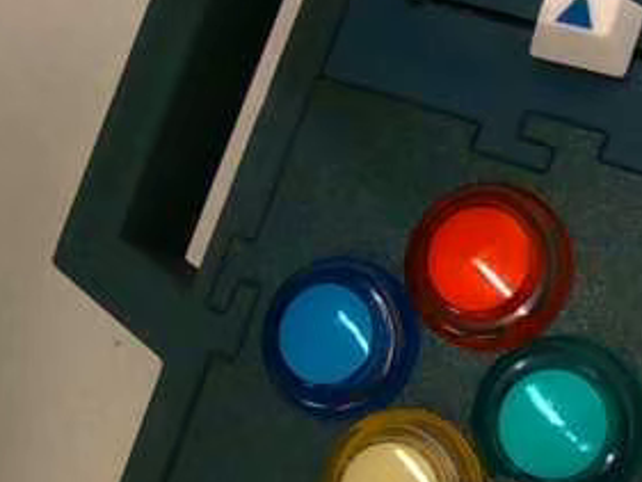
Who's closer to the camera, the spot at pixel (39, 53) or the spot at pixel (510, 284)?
The spot at pixel (510, 284)

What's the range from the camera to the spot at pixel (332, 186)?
0.21m

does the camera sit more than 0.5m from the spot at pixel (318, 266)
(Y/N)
N

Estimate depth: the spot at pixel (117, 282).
0.22m

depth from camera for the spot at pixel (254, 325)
0.21m

